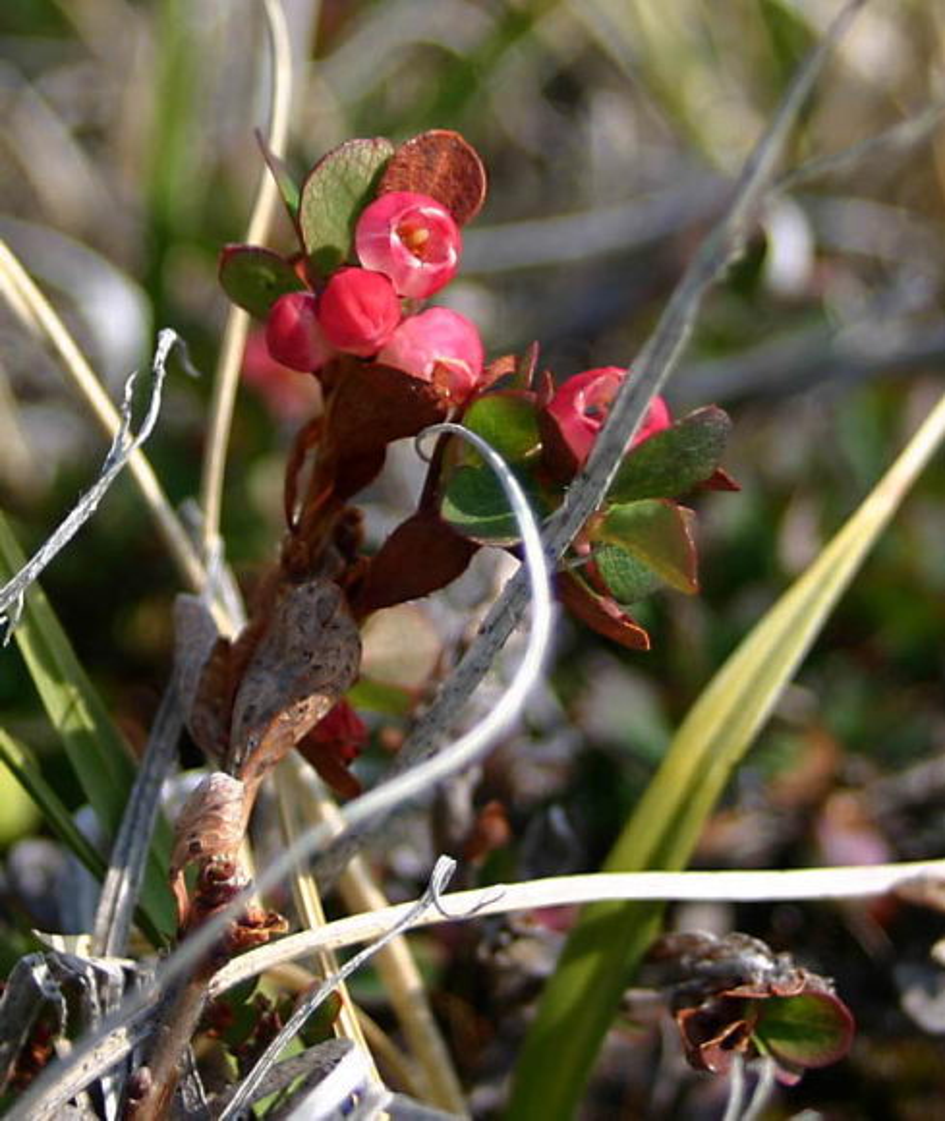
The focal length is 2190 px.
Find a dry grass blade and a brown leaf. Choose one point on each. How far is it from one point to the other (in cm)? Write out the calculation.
Dry grass blade: pixel (136, 832), depth ≈ 18.4 cm
Brown leaf: pixel (292, 675), depth ≈ 17.3 cm
Gap across the image ≈ 2.0 cm
Depth gap = 18.4 - 17.3 = 1.1 cm
Straight-line distance = sqrt(gap across the image^2 + depth gap^2) = sqrt(2.0^2 + 1.1^2) = 2.3 cm
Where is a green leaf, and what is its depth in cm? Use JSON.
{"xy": [339, 200], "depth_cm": 17.0}
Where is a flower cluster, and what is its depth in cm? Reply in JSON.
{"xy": [435, 379], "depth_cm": 17.1}
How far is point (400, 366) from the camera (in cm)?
17.2
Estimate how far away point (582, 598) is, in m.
0.171
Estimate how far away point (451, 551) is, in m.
0.174
